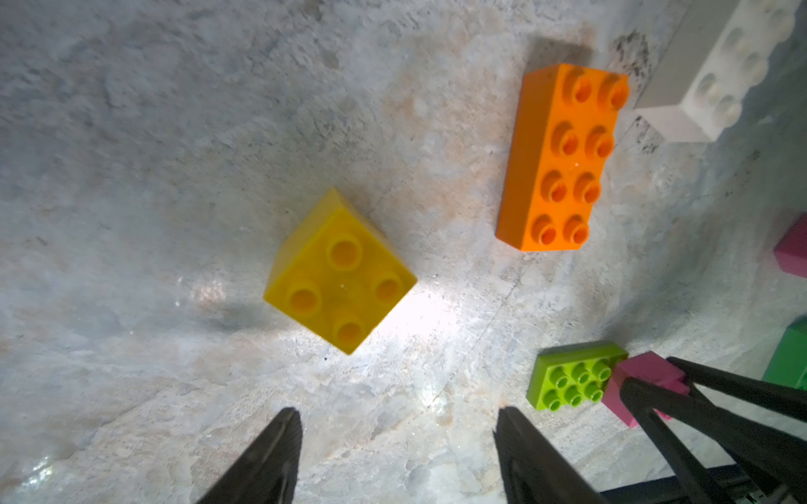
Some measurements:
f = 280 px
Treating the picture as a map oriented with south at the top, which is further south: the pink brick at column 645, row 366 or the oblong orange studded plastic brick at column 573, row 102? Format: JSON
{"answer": "the oblong orange studded plastic brick"}
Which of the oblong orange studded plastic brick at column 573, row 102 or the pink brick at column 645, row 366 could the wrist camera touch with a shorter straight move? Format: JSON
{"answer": "the oblong orange studded plastic brick"}
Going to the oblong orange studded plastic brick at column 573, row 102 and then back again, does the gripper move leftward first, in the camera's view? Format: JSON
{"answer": "no"}
